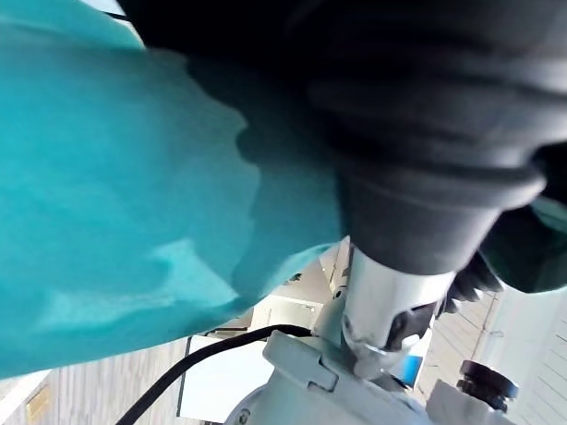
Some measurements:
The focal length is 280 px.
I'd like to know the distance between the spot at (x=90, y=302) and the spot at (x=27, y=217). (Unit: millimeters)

34 millimetres

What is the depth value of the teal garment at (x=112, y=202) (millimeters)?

78 millimetres

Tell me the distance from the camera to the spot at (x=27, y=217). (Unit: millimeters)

67 millimetres

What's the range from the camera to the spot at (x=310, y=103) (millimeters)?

69 millimetres

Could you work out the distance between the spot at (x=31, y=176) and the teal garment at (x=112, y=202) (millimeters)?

17 millimetres

